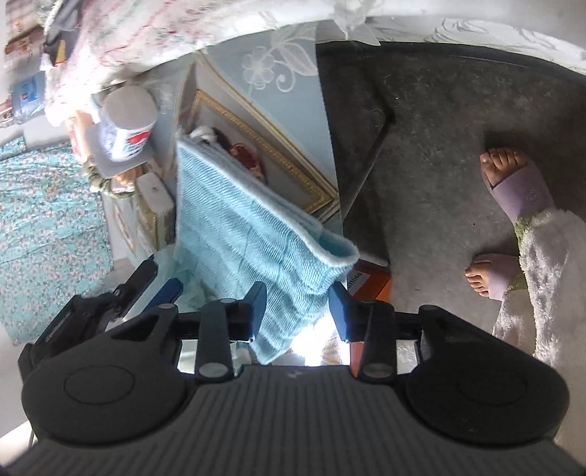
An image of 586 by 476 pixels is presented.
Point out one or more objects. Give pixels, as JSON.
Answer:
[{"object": "blue towel", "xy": [232, 227]}]

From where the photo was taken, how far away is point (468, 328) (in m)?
0.07

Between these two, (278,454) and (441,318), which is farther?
(441,318)

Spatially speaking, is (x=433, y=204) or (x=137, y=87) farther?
(x=433, y=204)

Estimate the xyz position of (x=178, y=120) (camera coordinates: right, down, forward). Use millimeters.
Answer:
(-89, -90, 189)

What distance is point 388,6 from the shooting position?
0.07 metres

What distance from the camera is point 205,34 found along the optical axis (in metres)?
0.11

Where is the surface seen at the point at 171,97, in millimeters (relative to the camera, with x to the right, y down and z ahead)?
(-94, -107, 181)

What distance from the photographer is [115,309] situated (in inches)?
6.42

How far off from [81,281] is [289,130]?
7.421ft

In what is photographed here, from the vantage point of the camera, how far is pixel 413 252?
28.65 inches

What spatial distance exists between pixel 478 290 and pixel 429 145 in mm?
382

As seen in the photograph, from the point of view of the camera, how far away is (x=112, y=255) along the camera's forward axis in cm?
177.1

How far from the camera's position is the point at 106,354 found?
0.181ft

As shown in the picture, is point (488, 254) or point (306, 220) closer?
point (306, 220)

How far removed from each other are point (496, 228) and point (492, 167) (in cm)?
16.4

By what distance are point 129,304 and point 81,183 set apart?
1.73m

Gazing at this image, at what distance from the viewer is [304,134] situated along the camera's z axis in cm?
12.8
